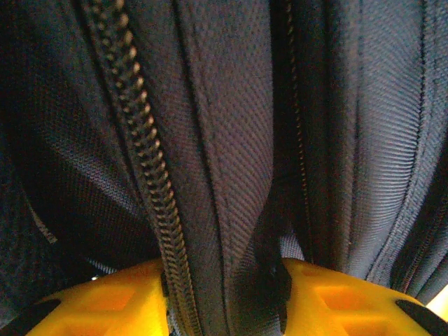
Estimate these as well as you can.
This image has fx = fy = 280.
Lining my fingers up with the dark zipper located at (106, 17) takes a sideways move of two centimetres to the left.
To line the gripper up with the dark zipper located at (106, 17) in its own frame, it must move seven centimetres up.
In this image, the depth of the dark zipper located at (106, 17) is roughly four centimetres.
